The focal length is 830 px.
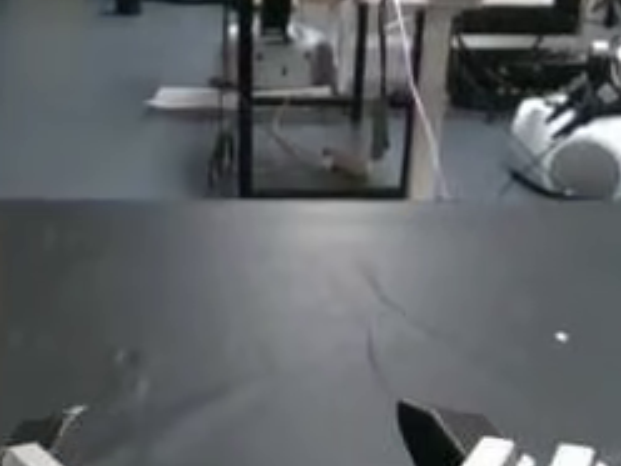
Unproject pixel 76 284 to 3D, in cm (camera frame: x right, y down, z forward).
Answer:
(-14.3, 3.1, 49.0)

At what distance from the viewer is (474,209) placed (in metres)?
0.619

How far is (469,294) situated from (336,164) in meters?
2.455

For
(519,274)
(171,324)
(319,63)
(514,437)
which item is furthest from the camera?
(319,63)

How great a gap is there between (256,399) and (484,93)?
3.527m

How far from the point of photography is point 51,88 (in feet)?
12.384

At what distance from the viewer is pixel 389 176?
2936 mm

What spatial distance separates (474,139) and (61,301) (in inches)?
117.51

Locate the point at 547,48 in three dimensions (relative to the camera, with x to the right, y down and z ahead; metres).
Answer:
(1.024, -0.809, 3.774)

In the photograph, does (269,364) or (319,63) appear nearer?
(269,364)

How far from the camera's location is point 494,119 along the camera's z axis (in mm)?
3569

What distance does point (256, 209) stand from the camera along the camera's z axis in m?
0.603

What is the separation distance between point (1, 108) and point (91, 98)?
1.363 ft

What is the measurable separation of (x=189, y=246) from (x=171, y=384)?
0.151 metres

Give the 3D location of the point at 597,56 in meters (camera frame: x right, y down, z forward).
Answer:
(0.500, -0.312, 1.528)

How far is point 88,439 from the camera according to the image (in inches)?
14.42

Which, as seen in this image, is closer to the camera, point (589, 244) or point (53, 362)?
point (53, 362)

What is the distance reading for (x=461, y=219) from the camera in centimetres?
59.9

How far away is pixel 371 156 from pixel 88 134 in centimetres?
112.7

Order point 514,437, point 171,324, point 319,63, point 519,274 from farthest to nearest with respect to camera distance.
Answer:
point 319,63 > point 519,274 > point 171,324 > point 514,437

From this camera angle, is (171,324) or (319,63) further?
(319,63)

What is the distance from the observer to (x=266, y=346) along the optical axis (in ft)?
1.454

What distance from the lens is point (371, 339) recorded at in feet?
1.491
